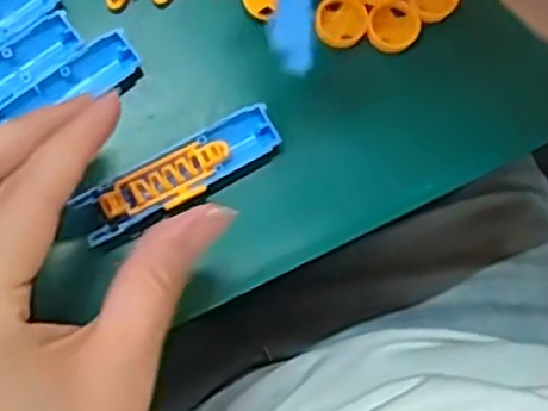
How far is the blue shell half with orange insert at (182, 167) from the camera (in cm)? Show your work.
Endpoints: (57, 241), (275, 127)
True size: about 8.8 cm
Apparent size = sqrt((275 - 57)^2 + (241 - 127)^2) = 246 px
Focal length: about 860 px
Depth = focal length * true size / apparent size = 860 * 8.8 / 246 = 30.8 cm
